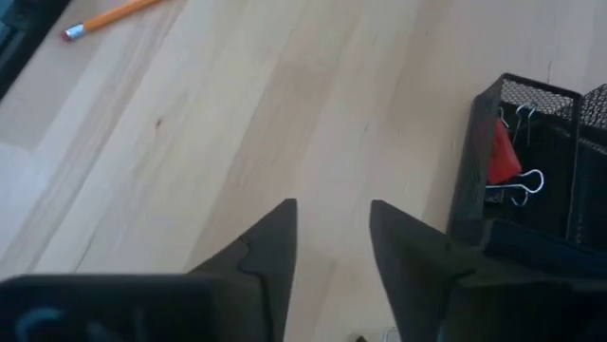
Which of these is closer to the viewer: pixel [35, 255] or pixel [456, 37]? Answer: Comparing pixel [35, 255] and pixel [456, 37], the smaller distance from the camera belongs to pixel [35, 255].
Depth to pixel [88, 21], please. No need to be exact. Answer: By my estimate, pixel [88, 21] is 0.24 m from the camera.
What's the depth to pixel [145, 18]? No need to be exact. Answer: In this image, the depth of pixel [145, 18] is roughly 0.25 m.
What's the distance to pixel [434, 154] from the camera position? No need to be exact. Answer: Pixel [434, 154] is at a depth of 0.23 m.
What distance is pixel [310, 218] from the camera at? No need to be exact. Answer: From the lens, pixel [310, 218] is about 0.22 m away.
